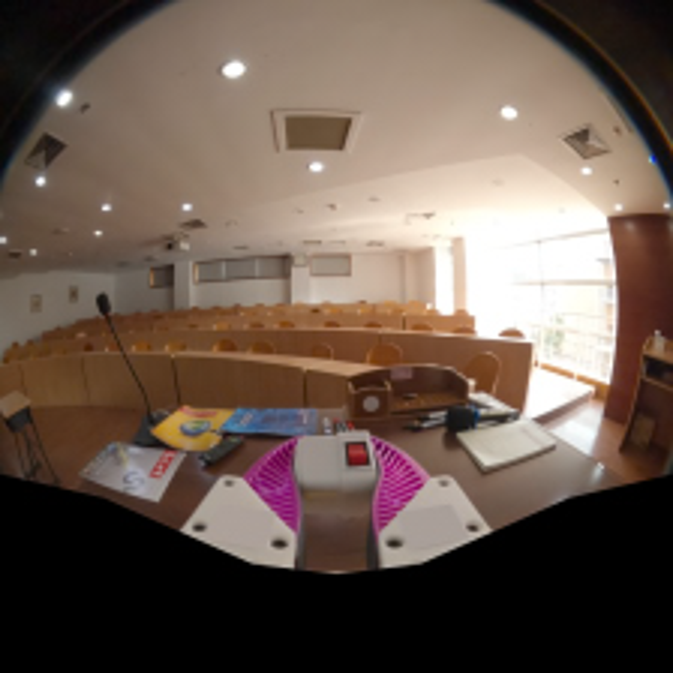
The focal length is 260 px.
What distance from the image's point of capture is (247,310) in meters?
6.212

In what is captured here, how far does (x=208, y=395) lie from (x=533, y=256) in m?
5.770

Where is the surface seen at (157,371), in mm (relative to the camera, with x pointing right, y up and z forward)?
(-2104, -418, 2542)

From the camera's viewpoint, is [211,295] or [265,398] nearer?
[265,398]

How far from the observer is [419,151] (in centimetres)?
154.9

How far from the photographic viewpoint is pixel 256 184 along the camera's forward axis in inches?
86.07

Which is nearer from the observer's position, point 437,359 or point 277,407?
point 277,407

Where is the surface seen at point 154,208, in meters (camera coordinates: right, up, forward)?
(-2.098, 1.459, 2.196)

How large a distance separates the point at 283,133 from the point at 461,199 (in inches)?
91.56

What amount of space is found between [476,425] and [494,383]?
5.204 feet

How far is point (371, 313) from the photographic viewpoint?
4.195 m

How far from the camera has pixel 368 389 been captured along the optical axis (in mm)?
764

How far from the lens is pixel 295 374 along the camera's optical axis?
7.002 ft

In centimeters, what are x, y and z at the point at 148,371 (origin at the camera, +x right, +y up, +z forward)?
(-225.1, -42.6, 252.7)

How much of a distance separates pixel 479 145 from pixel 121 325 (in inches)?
277.88

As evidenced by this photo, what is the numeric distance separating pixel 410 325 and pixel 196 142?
143.21 inches

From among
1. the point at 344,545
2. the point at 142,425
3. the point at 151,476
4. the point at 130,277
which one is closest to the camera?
the point at 344,545

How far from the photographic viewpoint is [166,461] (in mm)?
489

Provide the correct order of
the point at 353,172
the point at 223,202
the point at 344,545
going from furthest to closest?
1. the point at 223,202
2. the point at 353,172
3. the point at 344,545

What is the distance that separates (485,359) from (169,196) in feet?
11.280

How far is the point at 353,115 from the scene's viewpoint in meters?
1.120

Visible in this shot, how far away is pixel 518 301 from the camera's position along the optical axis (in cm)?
450.7

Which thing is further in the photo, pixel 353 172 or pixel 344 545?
pixel 353 172
